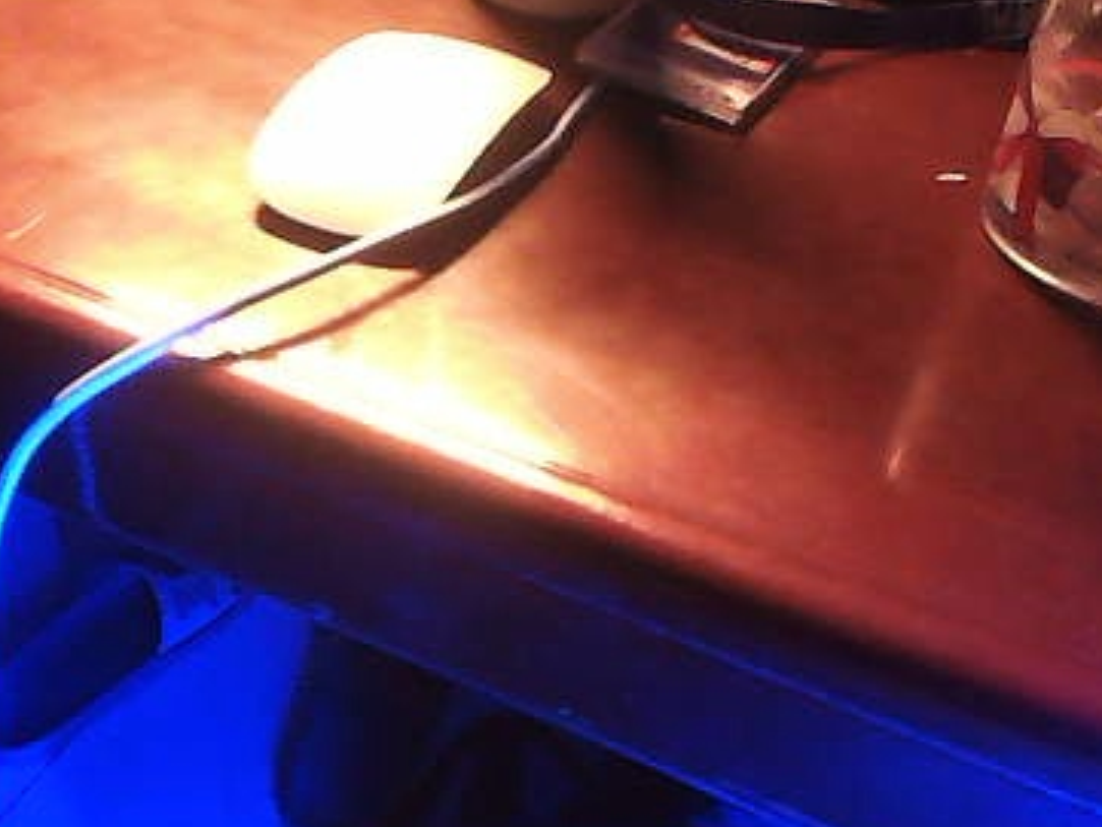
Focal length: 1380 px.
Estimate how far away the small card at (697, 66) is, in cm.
45.3
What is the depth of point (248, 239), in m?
0.355
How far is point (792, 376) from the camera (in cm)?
32.7
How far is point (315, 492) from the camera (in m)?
0.312
